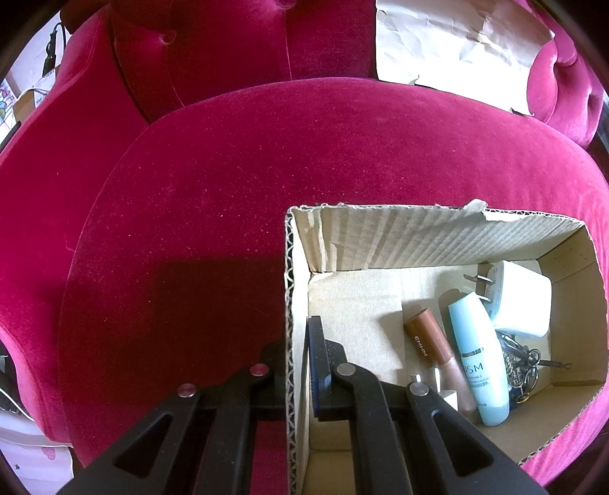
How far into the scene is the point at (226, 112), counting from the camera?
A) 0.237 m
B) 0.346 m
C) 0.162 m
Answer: A
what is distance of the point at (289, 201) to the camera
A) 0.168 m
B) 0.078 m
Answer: A
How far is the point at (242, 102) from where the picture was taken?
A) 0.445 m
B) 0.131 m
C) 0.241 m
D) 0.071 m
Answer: C
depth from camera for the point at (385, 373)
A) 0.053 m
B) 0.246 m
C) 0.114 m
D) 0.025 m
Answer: C
